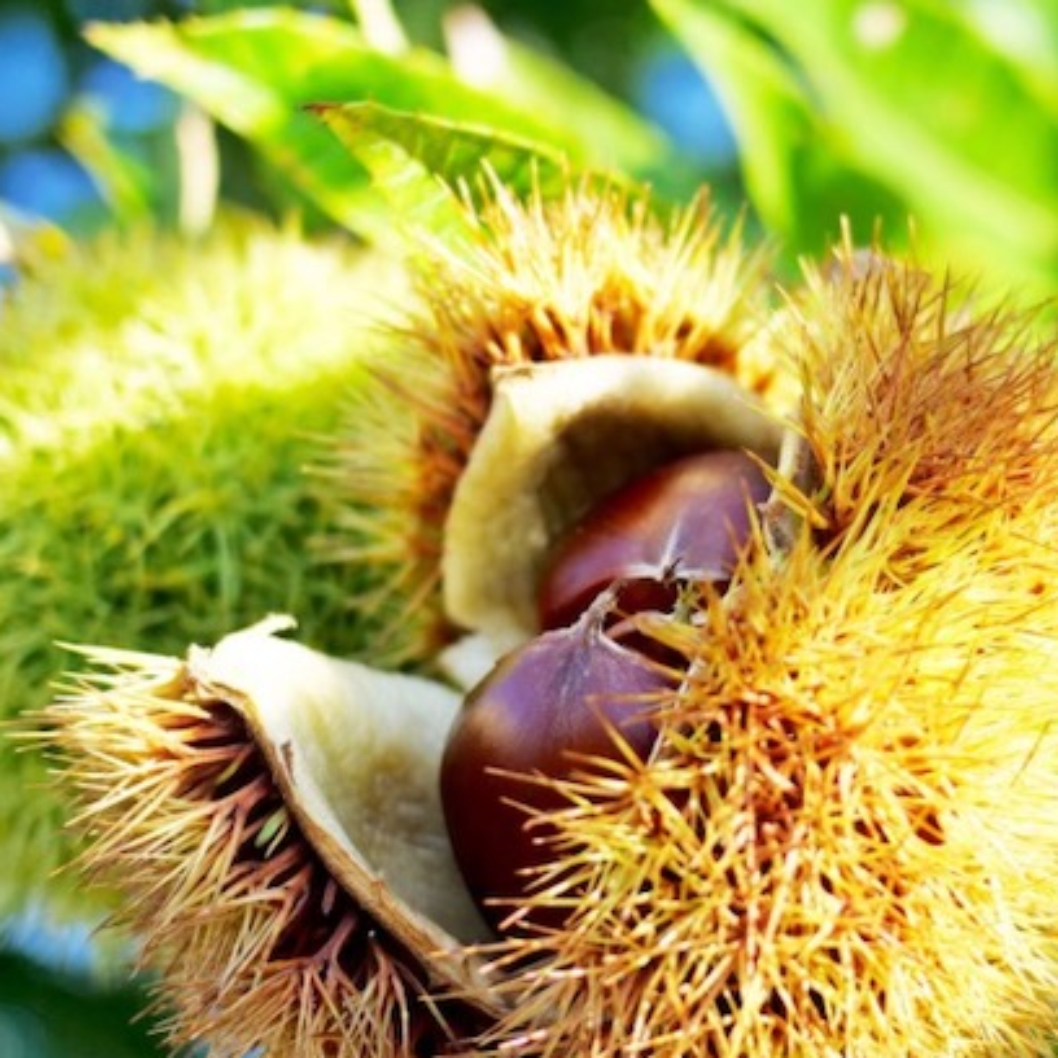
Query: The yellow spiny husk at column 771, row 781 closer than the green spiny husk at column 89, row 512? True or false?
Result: True
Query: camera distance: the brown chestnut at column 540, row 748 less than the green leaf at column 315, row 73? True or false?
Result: True
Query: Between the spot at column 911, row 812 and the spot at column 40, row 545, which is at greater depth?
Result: The spot at column 40, row 545
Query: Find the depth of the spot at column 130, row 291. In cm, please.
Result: 29.1 cm
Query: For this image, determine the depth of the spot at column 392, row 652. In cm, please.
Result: 27.5 cm
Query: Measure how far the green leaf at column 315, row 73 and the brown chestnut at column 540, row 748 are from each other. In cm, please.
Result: 8.4 cm
